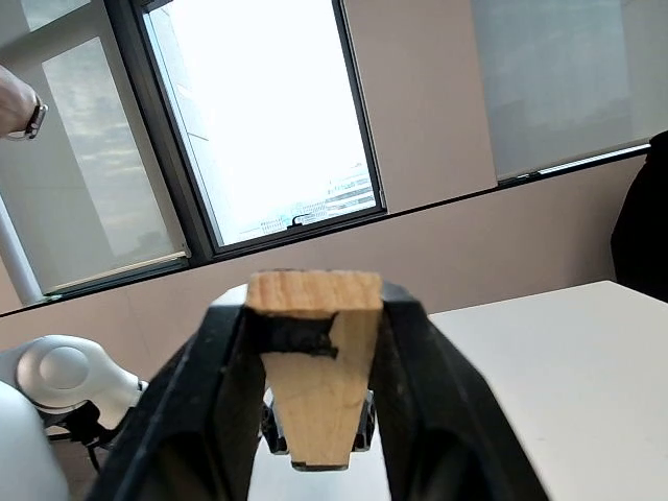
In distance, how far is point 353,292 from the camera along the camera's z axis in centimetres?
7.2

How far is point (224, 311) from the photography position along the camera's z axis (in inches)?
2.77

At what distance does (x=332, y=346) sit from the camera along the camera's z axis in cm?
7.5

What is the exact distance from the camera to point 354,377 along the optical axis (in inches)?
3.43

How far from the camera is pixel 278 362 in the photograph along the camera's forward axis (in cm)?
7.9

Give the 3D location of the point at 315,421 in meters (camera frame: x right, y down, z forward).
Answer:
(-0.004, 0.052, 0.108)

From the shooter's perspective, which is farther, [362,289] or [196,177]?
[196,177]

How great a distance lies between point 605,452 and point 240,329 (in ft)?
1.639

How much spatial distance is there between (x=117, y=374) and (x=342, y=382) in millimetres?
339

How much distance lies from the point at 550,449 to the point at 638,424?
0.115m

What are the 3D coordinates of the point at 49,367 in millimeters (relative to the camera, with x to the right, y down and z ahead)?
(-247, 88, 281)

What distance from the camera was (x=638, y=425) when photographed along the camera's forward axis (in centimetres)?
38.6

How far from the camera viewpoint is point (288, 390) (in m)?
0.092

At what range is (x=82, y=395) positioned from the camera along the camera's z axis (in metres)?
0.298

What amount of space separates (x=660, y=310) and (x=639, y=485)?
0.442 m

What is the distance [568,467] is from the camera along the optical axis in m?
0.364

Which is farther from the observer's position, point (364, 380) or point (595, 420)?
point (595, 420)

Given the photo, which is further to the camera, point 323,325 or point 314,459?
point 314,459

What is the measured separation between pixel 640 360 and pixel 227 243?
158.9 cm

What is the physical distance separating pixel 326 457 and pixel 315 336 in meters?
0.085

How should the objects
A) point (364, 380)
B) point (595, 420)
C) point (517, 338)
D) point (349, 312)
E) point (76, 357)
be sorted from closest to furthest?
point (349, 312)
point (364, 380)
point (76, 357)
point (595, 420)
point (517, 338)

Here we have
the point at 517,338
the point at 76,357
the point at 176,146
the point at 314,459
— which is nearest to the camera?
the point at 314,459

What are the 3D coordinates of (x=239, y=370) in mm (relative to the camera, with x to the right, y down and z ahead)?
(-18, 21, 66)
